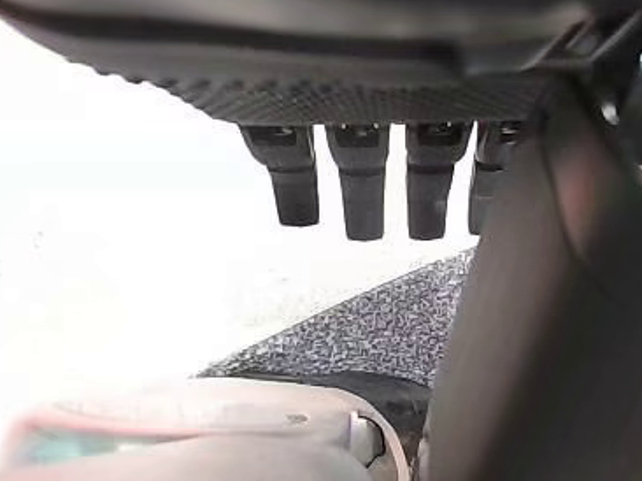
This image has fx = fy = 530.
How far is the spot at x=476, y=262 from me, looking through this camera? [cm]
8.9 centimeters from the camera.
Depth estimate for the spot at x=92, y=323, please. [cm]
That's 50.2 centimeters.
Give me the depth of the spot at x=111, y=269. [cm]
About 51.1 centimeters.
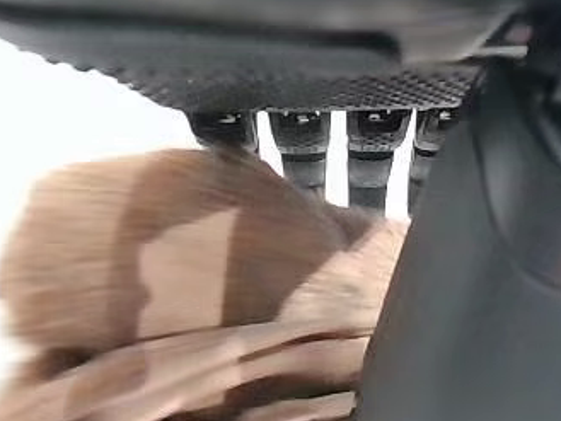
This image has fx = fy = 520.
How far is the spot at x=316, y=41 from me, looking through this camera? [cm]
6.3 centimeters from the camera.
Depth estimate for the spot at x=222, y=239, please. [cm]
That's 11.2 centimeters.
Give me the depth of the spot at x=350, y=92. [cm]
About 8.7 centimeters.
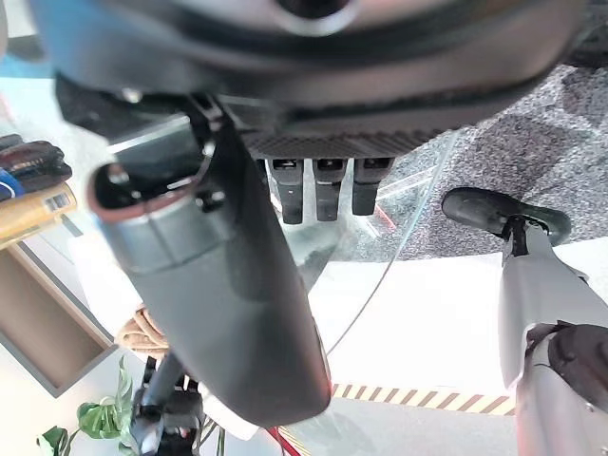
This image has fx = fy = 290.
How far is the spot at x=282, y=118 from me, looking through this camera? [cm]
6.1 centimeters from the camera.
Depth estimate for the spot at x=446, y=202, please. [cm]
That's 59.5 centimeters.
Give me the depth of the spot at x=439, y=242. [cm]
About 67.2 centimeters.
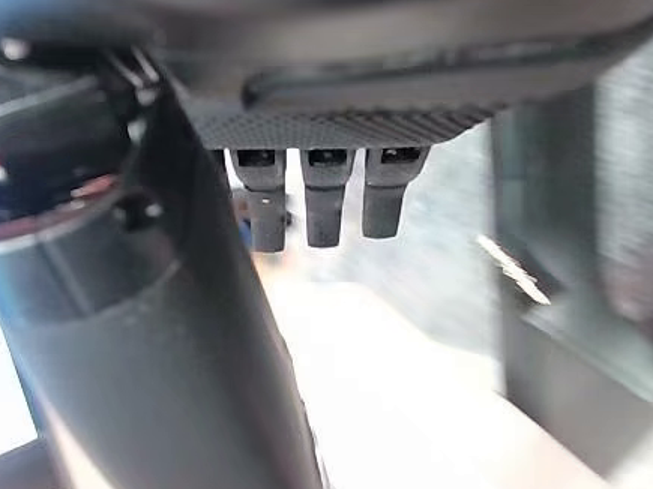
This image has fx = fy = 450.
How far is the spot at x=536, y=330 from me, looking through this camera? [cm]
36.2 centimeters from the camera.
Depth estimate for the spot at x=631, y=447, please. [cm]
That's 32.2 centimeters.
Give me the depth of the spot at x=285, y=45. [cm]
About 5.3 centimeters.
